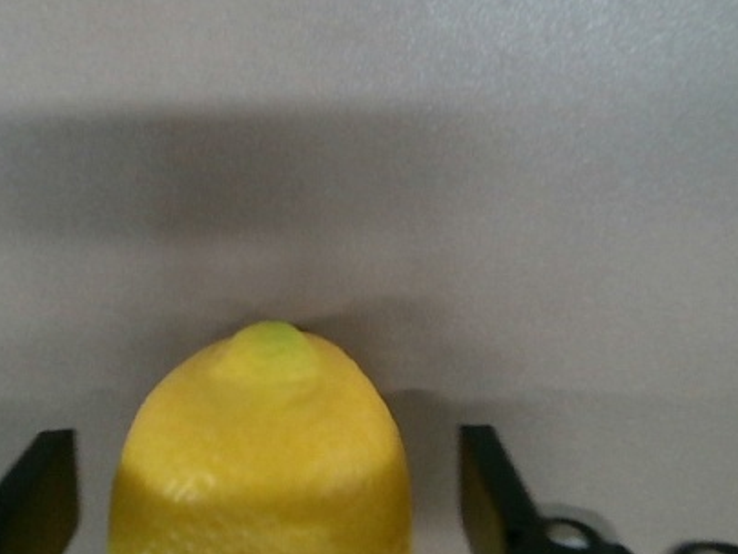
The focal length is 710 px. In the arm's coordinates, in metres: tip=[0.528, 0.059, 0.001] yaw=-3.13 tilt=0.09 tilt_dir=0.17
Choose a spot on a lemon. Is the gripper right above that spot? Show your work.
Lemon: at (263, 491)
Spot straight below the gripper: (267, 445)
Error right in the picture ~ 0.005 m
Error up in the picture ~ 0.012 m, after correcting for the viewing angle (in raw pixels, the point is below the landing spot)
Picture right, in the arm's axes = (cos(yaw), sin(yaw)) = (cos(-3.13), sin(-3.13)) = (-1.000, -0.012)
Picture up, in the arm's axes = (-sin(yaw), cos(yaw)) = (0.012, -1.000)
Move = error right * picture right + error up * picture up = 0.005 * (-1.000, -0.012) + 0.012 * (0.012, -1.000) = (-0.005, -0.012) m
Goal = tip + move = (0.528, 0.059) + (-0.005, -0.012) = (0.523, 0.047) m
Distance to move = sqrt((-0.005)**2 + (-0.012)**2) = 0.013 m
Lined up (within 0.02 m)? 0.013 < 0.02, so yes
